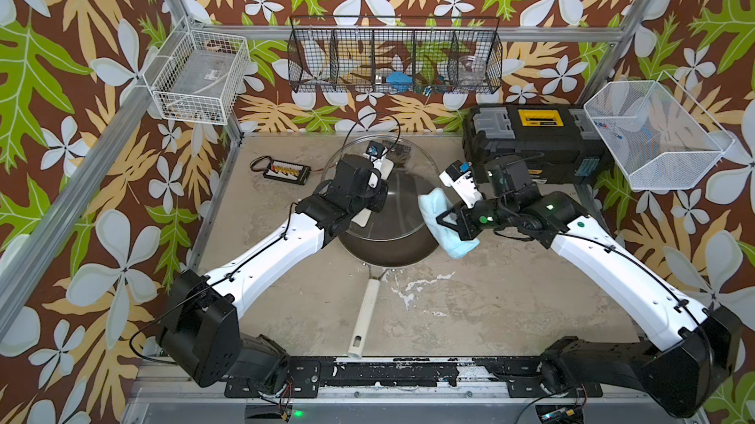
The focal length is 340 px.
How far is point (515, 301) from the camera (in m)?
0.868
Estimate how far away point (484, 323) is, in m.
0.838
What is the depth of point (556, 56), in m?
1.029
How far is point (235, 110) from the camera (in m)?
1.190
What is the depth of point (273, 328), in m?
0.827
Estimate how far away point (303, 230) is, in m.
0.545
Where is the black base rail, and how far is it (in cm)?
(323, 375), 76.3 cm
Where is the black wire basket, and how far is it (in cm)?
(375, 54), 99.1 cm
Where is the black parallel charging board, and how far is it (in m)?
(279, 170), 1.108 m
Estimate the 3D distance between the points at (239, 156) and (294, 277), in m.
0.505
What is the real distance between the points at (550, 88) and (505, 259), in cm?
58.4
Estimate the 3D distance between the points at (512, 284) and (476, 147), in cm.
38.3
